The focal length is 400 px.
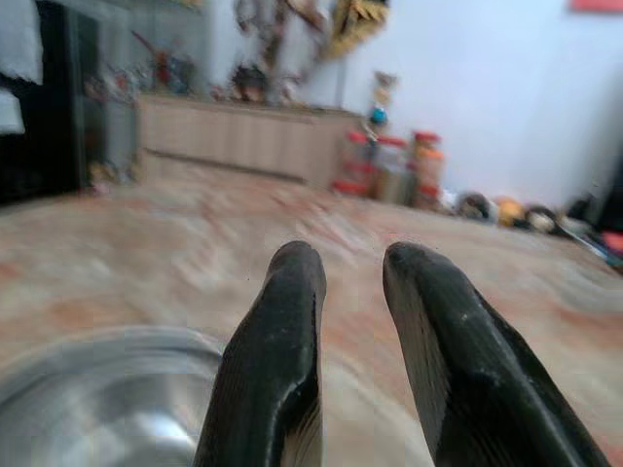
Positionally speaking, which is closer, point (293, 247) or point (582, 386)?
point (293, 247)

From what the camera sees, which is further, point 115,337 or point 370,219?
point 370,219

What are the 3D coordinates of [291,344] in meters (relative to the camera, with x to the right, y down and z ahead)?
(-0.003, 0.017, 0.061)

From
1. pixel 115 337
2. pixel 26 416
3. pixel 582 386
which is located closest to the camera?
pixel 26 416

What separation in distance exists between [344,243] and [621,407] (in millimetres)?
354

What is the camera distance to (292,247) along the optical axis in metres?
0.096

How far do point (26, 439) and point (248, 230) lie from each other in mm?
416

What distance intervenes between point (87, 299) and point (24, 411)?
0.185 metres

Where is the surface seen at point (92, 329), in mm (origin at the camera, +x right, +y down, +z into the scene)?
(-176, 79, 317)

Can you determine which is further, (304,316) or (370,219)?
(370,219)

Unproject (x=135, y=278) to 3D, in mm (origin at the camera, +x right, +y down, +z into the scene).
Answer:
(-180, 48, 402)

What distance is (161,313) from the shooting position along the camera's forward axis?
0.348 m

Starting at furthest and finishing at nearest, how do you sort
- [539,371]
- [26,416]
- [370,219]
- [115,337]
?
1. [370,219]
2. [115,337]
3. [26,416]
4. [539,371]

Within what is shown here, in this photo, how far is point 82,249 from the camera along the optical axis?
1.494ft

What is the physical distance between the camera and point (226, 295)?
39.1cm

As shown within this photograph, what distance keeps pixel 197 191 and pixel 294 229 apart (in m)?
0.297

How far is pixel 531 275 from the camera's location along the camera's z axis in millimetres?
562

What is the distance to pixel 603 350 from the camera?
0.382 m

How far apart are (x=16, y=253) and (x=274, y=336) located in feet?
1.581

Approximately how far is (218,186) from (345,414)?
0.662 meters

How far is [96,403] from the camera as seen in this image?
0.651 feet

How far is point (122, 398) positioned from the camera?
0.664 feet

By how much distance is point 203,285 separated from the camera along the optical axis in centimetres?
40.6
